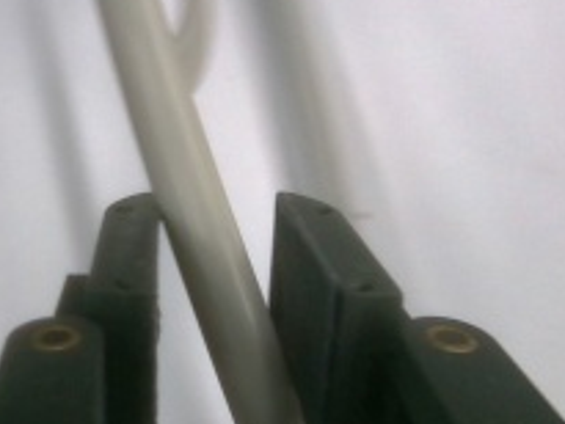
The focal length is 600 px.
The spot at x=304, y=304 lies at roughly 9 cm from the camera.
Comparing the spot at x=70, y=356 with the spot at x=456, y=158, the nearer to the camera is the spot at x=70, y=356.
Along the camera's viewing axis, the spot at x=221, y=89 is 20 cm out.
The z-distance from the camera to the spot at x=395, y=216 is 20 cm.
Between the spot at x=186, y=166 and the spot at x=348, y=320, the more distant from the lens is the spot at x=186, y=166.
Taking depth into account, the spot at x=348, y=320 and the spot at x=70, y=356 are 3 cm apart.
